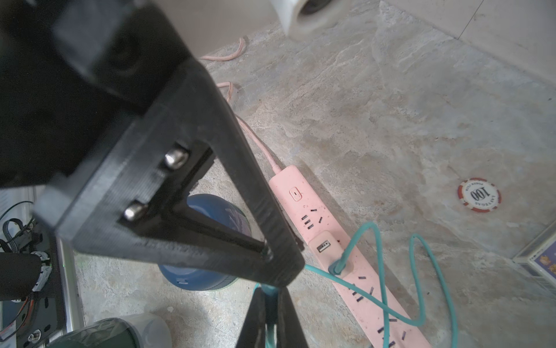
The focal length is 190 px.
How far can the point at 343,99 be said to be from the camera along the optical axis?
32.5cm

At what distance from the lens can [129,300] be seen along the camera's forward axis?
0.28m

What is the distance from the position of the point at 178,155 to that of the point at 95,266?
1.253ft

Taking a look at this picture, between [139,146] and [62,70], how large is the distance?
0.068 ft

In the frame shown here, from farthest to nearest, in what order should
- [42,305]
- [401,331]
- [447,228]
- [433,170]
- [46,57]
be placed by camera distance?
[42,305], [433,170], [447,228], [401,331], [46,57]

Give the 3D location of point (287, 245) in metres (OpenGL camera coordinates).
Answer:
(0.007, -0.023, -0.080)

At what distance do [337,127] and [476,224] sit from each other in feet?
0.67

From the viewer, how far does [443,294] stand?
0.698ft

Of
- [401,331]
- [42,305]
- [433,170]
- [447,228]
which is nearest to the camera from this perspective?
[401,331]

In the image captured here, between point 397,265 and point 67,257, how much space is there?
50.8 cm

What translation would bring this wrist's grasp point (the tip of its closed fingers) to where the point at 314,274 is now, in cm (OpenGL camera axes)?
(5.6, -5.5, -15.0)

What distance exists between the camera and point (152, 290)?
282 mm

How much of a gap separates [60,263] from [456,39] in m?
0.74

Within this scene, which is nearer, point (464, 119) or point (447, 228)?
point (447, 228)

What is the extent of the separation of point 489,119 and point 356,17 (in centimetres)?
28.2

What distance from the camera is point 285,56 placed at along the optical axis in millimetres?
388

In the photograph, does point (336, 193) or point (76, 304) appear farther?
point (76, 304)

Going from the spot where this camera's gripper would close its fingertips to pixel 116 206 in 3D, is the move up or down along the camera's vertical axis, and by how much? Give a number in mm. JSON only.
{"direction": "up", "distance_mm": 44}

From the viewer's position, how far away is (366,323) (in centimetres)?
19.6

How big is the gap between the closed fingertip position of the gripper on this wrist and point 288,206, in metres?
0.16

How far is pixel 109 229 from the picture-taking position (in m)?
0.06

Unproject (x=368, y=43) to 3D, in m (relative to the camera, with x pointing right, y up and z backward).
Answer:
(0.180, 0.240, -0.354)

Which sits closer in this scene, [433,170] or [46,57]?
[46,57]

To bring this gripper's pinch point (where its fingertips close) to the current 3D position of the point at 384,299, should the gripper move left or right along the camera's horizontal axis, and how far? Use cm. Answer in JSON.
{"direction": "right", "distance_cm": 11.7}

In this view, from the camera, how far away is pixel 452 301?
0.21 meters

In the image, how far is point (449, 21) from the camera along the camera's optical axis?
33.3 cm

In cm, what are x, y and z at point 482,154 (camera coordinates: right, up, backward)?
(27.5, 3.7, -25.2)
